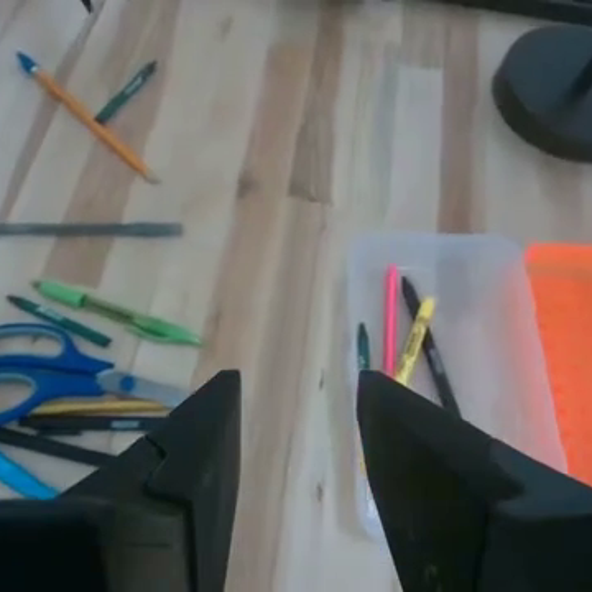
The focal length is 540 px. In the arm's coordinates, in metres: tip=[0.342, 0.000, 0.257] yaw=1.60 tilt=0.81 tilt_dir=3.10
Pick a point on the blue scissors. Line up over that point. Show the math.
Blue scissors: at (35, 370)
Spot straight below the gripper: (237, 507)
Gap right in the picture ≈ -0.143 m
Gap up in the picture ≈ 0.087 m
Picture right, in the arm's axes = (cos(yaw), sin(yaw)) = (cos(1.60), sin(1.60)) = (-0.029, 1.000)
Picture up, in the arm's axes = (-sin(yaw), cos(yaw)) = (-1.000, -0.029)
Move = gap right × picture right + gap up × picture up = -0.143 × (-0.029, 1.000) + 0.087 × (-1.000, -0.029) = (-0.083, -0.146) m
Goal = tip + move = (0.342, 0.000) + (-0.083, -0.146) = (0.259, -0.146) m
Distance to move = √((-0.083)² + (-0.146)²) = 0.168 m
Already lined up (within 0.02 m)? 0.168 ≥ 0.02, so no
